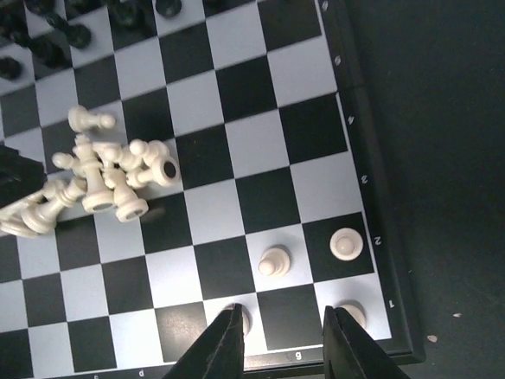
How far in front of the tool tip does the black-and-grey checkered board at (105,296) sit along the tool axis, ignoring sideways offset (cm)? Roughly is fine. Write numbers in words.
nine centimetres

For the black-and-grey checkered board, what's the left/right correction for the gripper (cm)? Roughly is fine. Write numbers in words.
left: eleven centimetres

